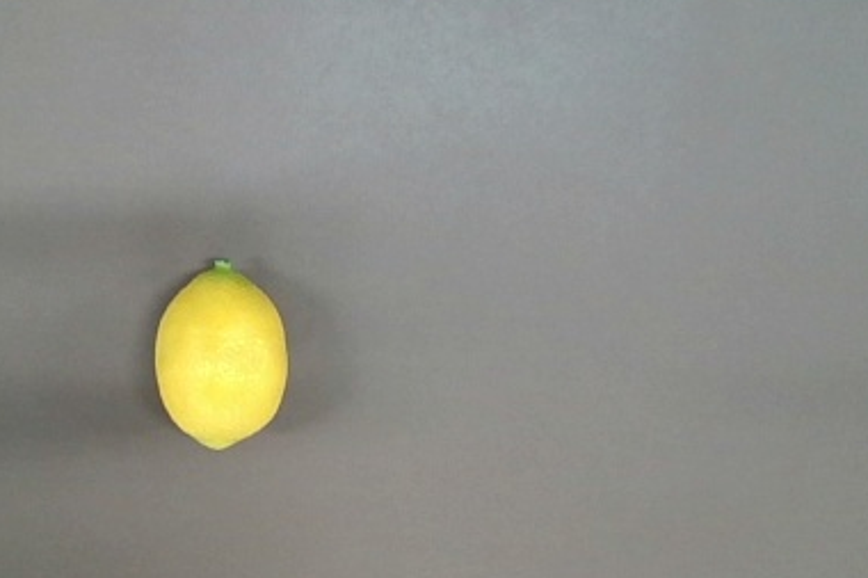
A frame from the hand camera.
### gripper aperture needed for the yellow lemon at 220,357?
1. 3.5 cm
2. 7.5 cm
2. 7.5 cm

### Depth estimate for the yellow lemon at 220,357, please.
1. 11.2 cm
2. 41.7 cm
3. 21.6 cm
2. 41.7 cm

